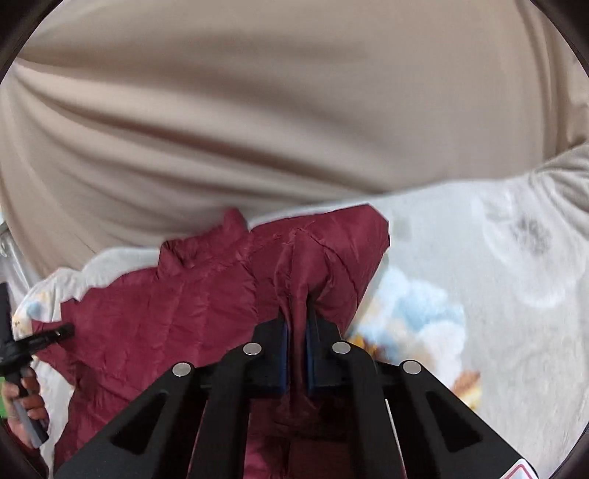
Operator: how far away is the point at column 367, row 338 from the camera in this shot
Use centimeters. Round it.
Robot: 17 centimeters
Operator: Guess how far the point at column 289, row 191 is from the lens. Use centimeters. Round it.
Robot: 30 centimeters
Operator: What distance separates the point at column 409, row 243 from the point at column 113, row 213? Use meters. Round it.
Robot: 0.43 meters
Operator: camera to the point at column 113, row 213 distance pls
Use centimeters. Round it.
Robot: 29 centimeters
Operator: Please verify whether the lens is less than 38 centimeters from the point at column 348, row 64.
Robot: yes
